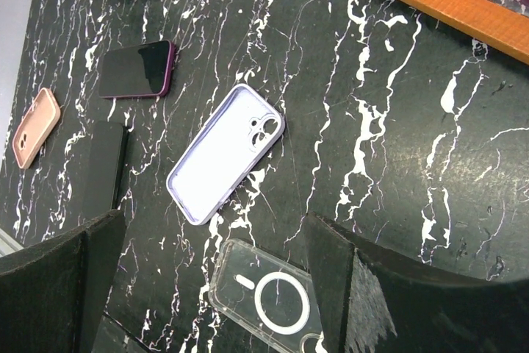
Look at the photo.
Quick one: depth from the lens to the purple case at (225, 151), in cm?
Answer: 34.3
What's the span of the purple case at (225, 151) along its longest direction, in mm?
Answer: 153
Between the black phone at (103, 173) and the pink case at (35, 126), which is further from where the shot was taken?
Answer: pink case
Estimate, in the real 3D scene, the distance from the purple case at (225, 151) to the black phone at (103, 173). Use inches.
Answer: 8.3
